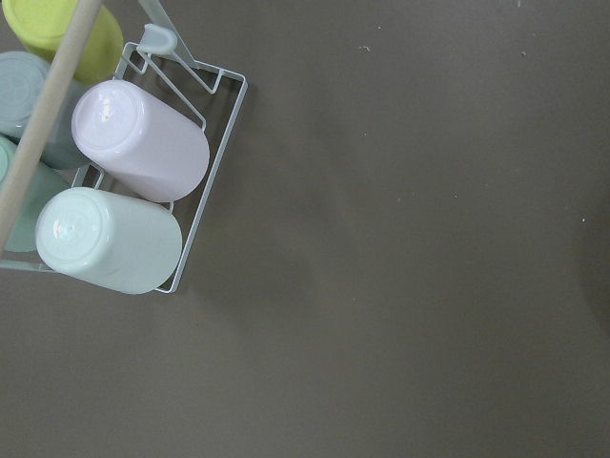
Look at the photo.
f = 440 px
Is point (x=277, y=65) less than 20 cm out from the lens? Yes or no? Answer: No
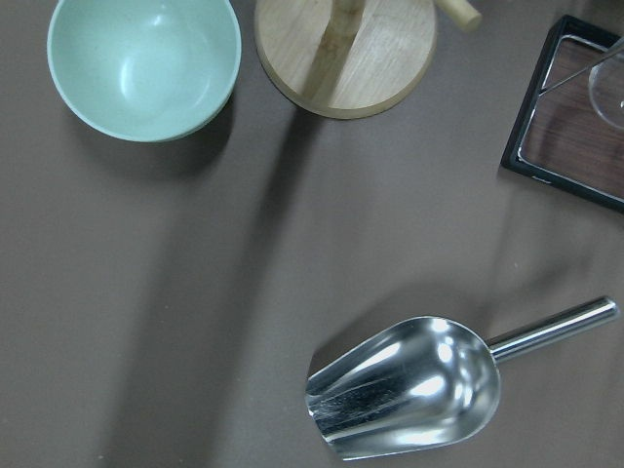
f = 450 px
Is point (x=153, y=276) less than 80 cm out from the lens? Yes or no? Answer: Yes
